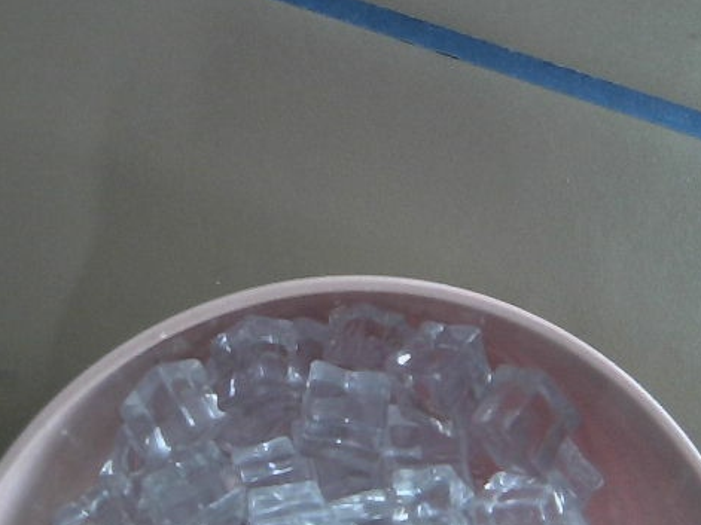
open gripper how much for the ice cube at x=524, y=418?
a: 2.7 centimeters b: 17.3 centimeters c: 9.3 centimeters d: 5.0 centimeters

a

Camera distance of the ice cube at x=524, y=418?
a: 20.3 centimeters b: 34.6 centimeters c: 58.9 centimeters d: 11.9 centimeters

a

